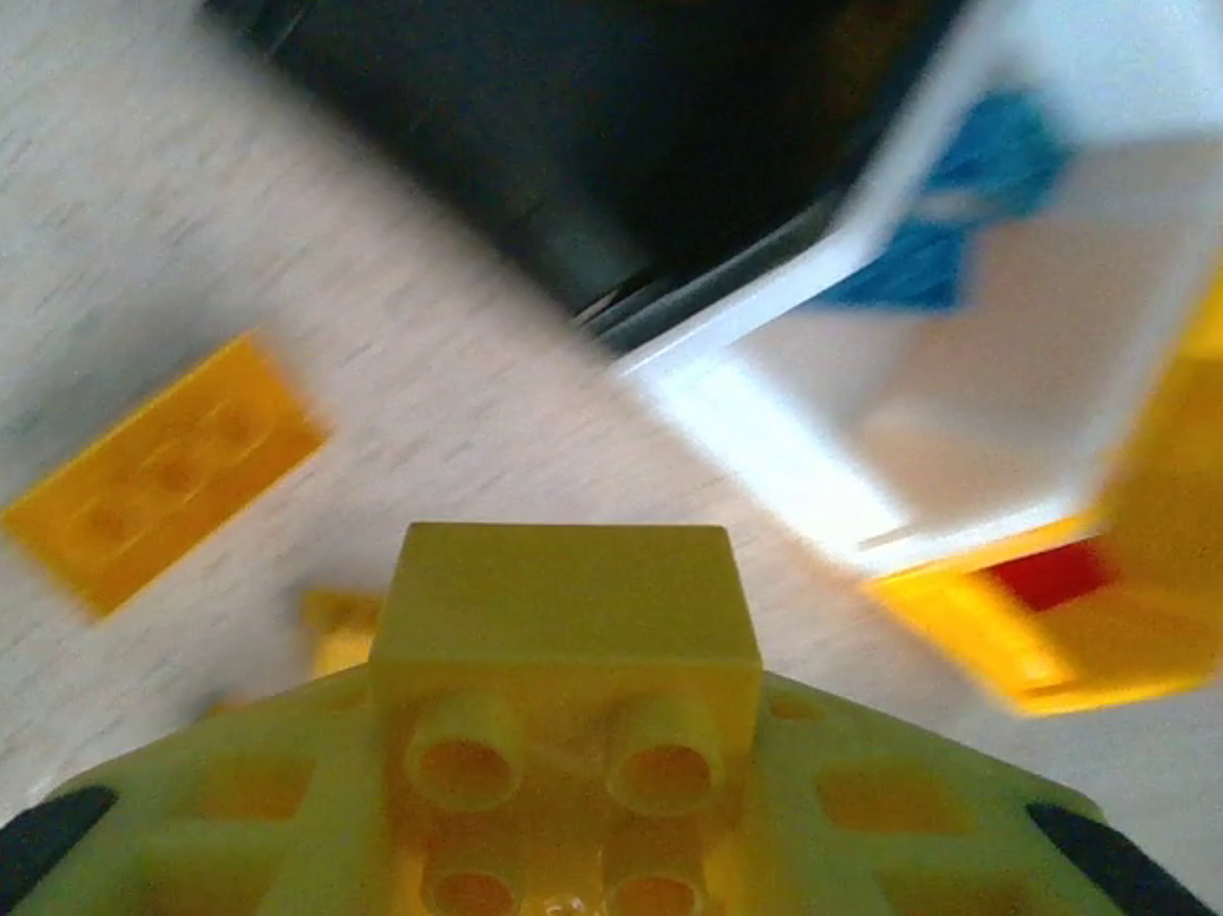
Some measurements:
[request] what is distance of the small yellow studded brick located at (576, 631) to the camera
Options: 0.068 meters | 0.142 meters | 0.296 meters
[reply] 0.068 meters
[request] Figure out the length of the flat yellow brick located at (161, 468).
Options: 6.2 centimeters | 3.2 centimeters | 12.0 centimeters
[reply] 6.2 centimeters
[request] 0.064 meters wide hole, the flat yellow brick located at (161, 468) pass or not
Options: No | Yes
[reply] Yes
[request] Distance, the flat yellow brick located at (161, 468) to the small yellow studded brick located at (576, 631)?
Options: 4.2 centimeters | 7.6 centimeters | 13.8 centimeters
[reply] 13.8 centimeters
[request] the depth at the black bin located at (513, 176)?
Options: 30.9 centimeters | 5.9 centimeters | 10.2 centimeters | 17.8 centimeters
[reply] 17.8 centimeters
